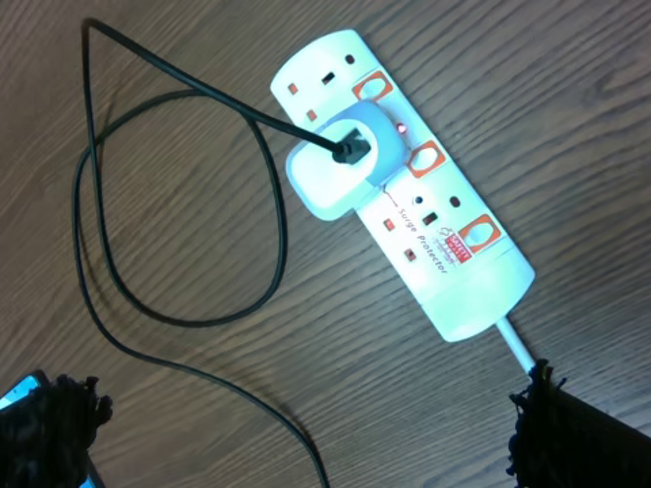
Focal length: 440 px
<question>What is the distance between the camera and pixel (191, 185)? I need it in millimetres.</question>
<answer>Approx. 347 millimetres.</answer>
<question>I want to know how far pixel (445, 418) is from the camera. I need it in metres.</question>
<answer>Approx. 0.297 metres.</answer>
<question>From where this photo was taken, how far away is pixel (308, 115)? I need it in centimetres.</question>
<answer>Approx. 28.2 centimetres.</answer>
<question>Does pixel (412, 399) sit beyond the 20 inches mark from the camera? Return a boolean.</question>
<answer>False</answer>
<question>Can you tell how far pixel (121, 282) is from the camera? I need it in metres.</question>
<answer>Approx. 0.380 metres.</answer>
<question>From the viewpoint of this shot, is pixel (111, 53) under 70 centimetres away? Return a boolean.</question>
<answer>True</answer>
